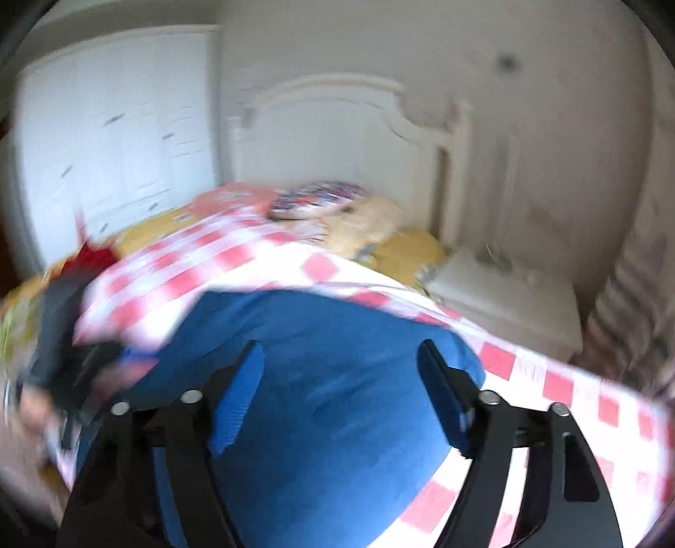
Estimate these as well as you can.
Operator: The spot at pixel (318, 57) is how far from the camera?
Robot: Depth: 97.8 centimetres.
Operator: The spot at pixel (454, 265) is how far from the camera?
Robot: Depth: 81.4 centimetres.
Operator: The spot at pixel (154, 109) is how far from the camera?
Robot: Depth: 131.7 centimetres.
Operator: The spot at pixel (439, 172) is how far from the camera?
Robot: Depth: 89.4 centimetres.
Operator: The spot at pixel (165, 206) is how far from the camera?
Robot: Depth: 170.5 centimetres.
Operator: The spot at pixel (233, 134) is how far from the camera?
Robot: Depth: 157.3 centimetres.
